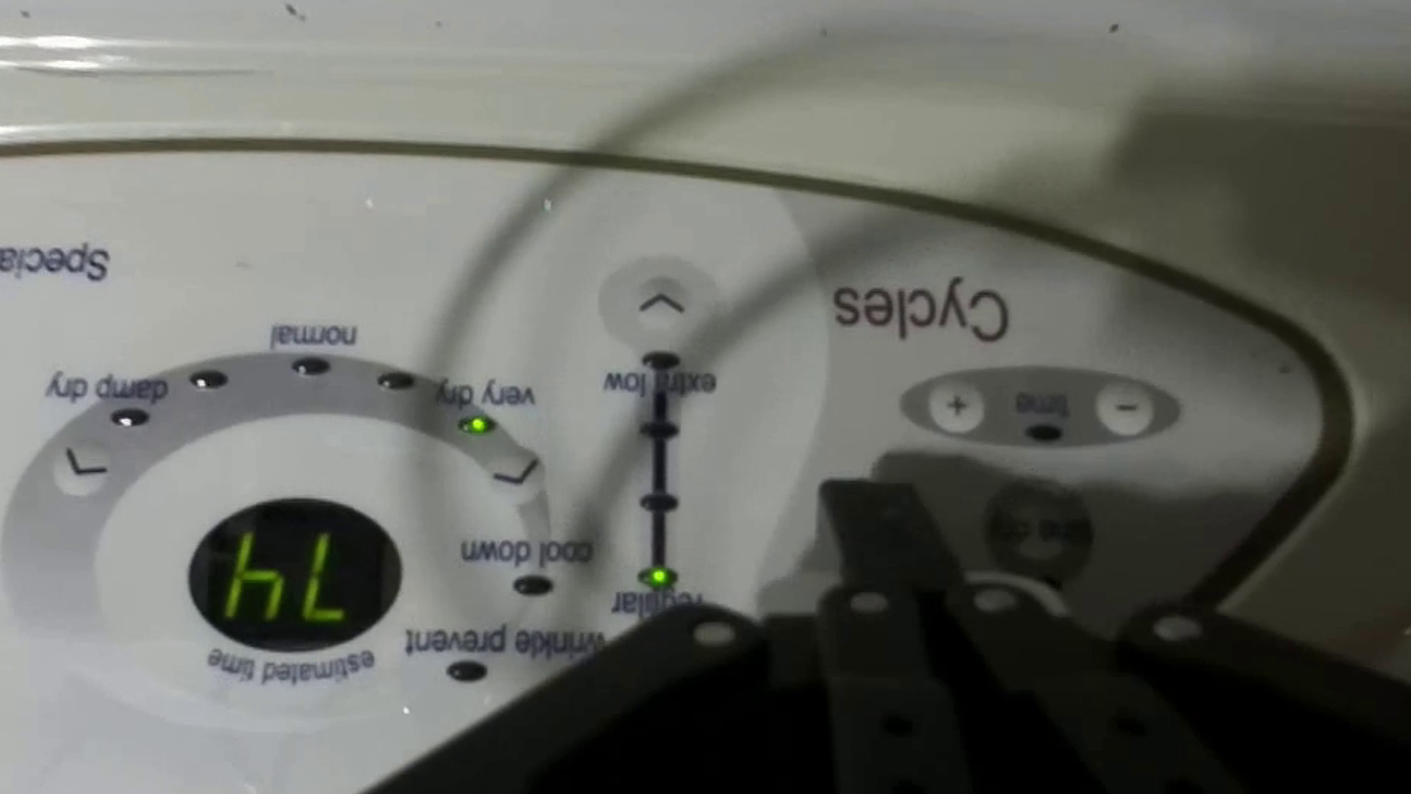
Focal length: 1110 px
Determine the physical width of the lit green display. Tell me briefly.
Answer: Looks like 0.034 m.
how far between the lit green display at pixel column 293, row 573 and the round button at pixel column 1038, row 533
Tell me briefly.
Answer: Roughly 0.124 m in a straight line.
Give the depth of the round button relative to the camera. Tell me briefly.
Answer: About 0.188 m.
